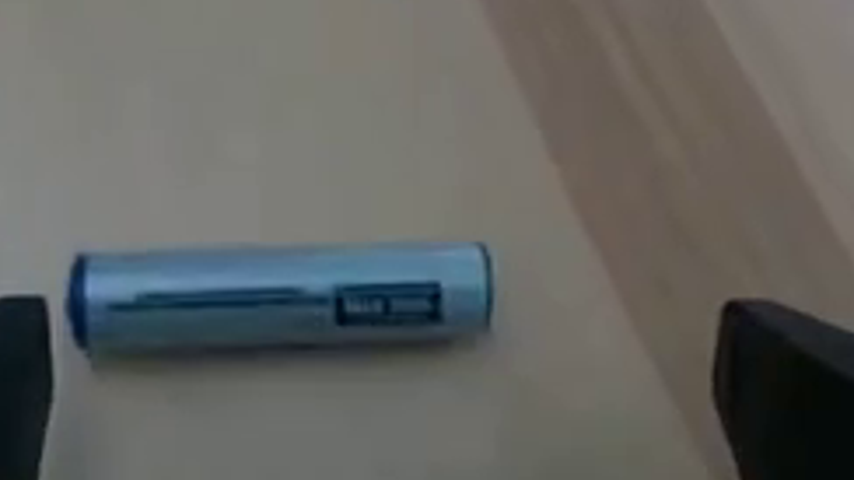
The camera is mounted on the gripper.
What's the biggest dimension of the silvery battery seen at (x=334, y=296)?
Options: 4.6 in | 1.7 in | 1.1 in | 2.8 in
Answer: 1.7 in
